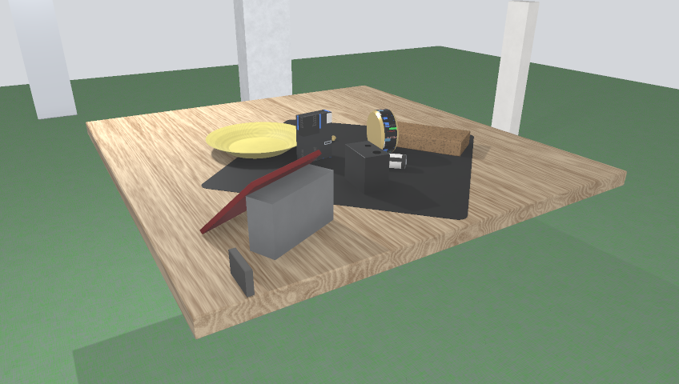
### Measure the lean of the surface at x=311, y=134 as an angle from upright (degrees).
~0°.

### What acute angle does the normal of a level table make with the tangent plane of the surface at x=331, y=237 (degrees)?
~90°.

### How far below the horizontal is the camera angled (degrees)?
~24°.

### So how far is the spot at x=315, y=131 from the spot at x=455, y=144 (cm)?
~27.1 centimetres.

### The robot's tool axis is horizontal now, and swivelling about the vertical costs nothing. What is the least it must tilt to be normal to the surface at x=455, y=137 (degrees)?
~89°.

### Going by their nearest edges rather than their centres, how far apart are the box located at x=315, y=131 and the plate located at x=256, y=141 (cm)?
~1.0 centimetres.

